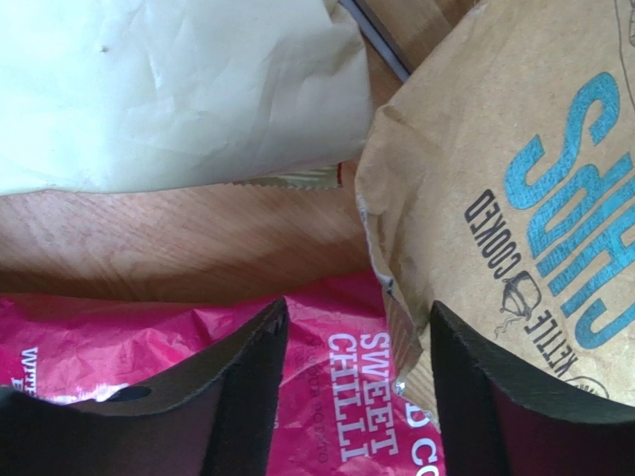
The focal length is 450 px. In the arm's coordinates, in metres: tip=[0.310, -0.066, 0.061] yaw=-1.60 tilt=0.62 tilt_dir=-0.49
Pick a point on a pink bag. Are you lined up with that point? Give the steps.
Pink bag: at (67, 348)
Where the gripper would land, going straight down: (321, 259)
Gap right in the image ≈ -0.091 m
Gap up in the image ≈ -0.009 m
Image right, in the arm's axes = (cos(yaw), sin(yaw)) = (cos(-1.60), sin(-1.60)) = (-0.029, -1.000)
Image up, in the arm's axes = (-sin(yaw), cos(yaw)) = (1.000, -0.029)
Move = gap right · image right + gap up · image up = -0.091 · (-0.029, -1.000) + (-0.009) · (1.000, -0.029) = (-0.006, 0.091) m
Target = tip + move = (0.310, -0.066) + (-0.006, 0.091) = (0.304, 0.025) m
Length of the move = √((-0.006)² + 0.091²) = 0.091 m
Lined up (within 0.02 m)? 0.091 ≥ 0.02, so no
